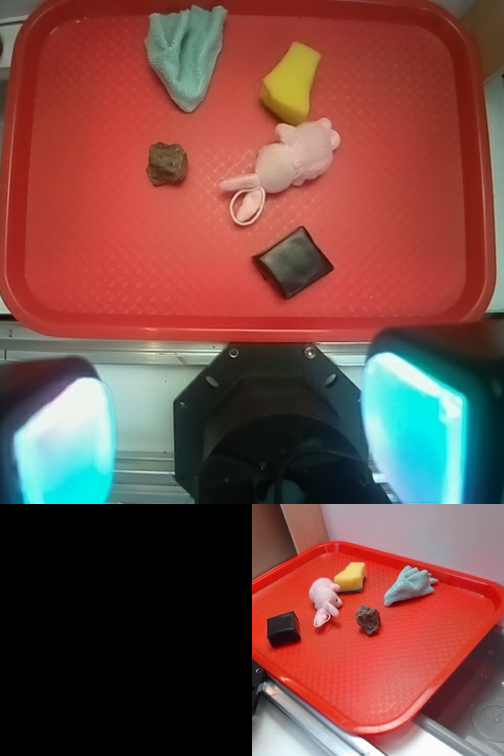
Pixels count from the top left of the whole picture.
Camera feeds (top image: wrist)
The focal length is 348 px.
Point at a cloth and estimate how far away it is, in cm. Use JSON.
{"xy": [185, 53], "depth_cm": 27.3}
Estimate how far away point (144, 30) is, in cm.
29.2
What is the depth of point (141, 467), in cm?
27.6
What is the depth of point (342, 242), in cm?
28.5
